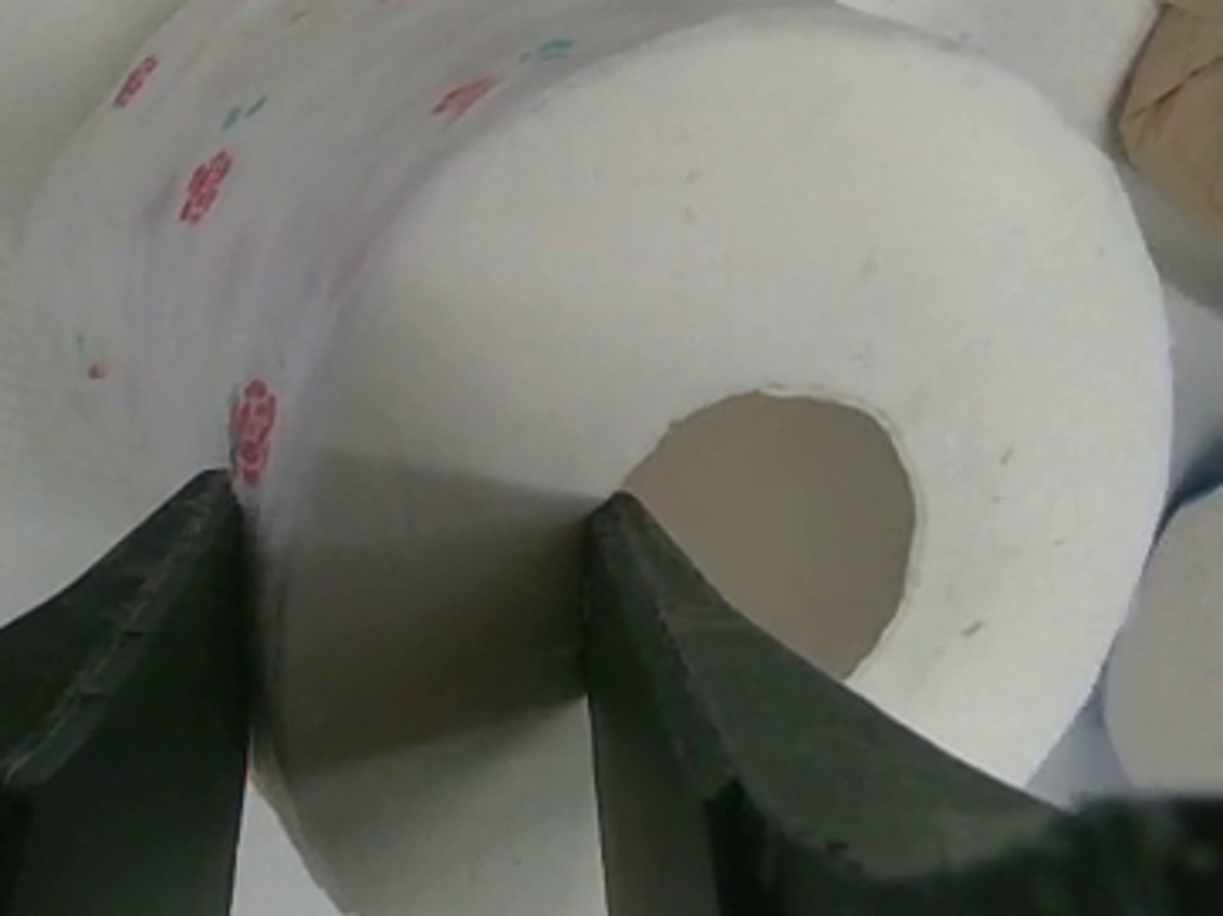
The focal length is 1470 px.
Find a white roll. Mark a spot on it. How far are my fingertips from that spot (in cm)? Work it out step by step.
Where the fingertips would meet: at (420, 512), depth: about 14.9 cm
White roll: at (535, 224), depth: about 12.5 cm
Ahead = object depth - fingertip depth = 12.5 - 14.9 = -2.4 cm
Right of the fingertips: about 1.1 cm
Down from the fingertips: about -2.7 cm
Distance = sqrt(ahead^2 + right^2 + down^2) = sqrt((-2.4)^2 + 1.1^2 + (-2.7)^2) = 3.8 cm
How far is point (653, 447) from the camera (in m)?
0.147
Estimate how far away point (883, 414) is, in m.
0.147
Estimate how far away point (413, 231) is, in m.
0.121
